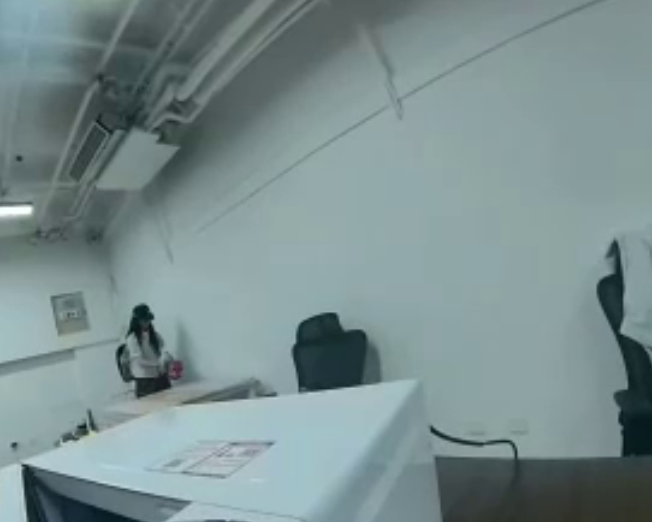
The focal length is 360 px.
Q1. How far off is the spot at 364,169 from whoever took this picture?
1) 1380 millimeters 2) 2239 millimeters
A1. 2) 2239 millimeters

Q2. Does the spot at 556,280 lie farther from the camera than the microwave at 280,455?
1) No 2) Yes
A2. 2) Yes

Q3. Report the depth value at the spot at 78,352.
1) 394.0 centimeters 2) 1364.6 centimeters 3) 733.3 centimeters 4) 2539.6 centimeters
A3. 1) 394.0 centimeters

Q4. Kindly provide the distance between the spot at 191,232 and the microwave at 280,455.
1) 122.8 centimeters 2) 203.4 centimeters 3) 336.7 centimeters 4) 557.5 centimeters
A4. 3) 336.7 centimeters

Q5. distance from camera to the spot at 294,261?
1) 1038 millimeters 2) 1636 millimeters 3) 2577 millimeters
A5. 3) 2577 millimeters

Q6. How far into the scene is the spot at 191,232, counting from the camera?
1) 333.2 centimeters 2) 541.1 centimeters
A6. 1) 333.2 centimeters

